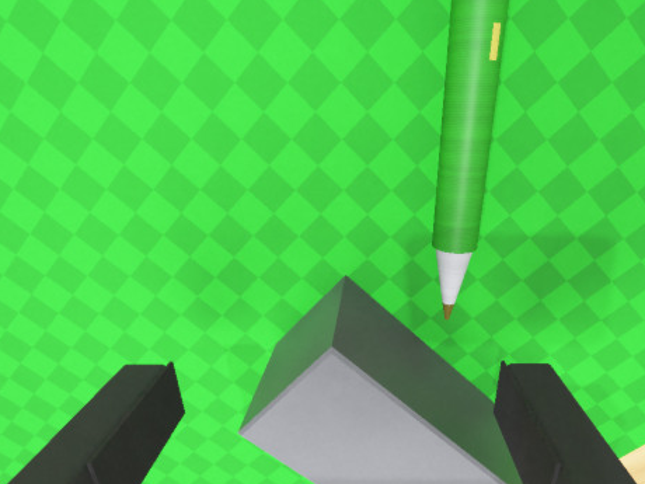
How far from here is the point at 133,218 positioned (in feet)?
0.485

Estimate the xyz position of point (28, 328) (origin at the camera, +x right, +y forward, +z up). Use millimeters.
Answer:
(-118, 170, -37)

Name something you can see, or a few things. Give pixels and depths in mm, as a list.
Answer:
- block (384, 425): 103 mm
- marker (469, 103): 106 mm

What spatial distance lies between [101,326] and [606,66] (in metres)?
0.202

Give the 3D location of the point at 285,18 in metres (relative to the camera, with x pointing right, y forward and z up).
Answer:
(-0.010, 0.121, 0.064)

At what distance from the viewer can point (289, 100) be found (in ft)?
0.418

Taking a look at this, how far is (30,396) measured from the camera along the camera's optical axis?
0.601ft

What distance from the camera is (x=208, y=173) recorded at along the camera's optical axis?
139mm

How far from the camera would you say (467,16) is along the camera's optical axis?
0.101m

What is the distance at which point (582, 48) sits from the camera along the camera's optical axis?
0.362 feet

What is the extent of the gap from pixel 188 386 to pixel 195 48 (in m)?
0.130

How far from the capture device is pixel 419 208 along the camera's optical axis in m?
0.132

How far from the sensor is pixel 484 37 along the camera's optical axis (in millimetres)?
101
